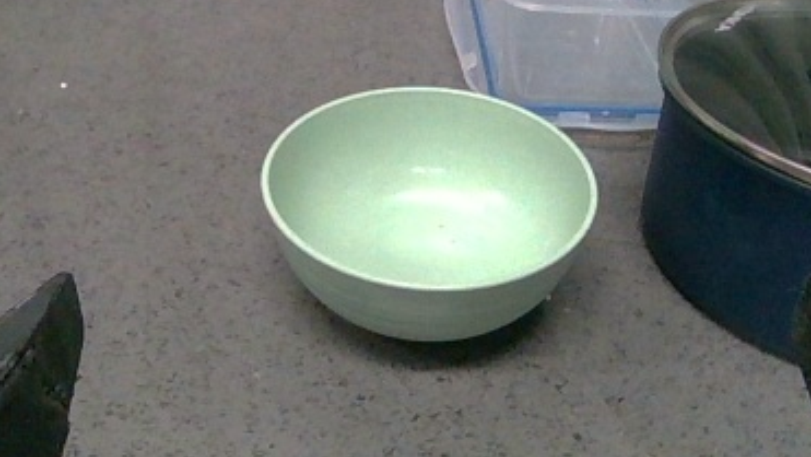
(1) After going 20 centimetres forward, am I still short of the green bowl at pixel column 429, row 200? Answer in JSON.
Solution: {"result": true}
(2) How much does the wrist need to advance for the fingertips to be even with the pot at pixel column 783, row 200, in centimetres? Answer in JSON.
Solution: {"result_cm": 18.3}
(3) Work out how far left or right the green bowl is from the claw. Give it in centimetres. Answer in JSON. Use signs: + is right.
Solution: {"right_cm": 3.0}
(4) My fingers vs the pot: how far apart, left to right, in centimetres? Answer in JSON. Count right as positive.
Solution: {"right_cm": 15.2}
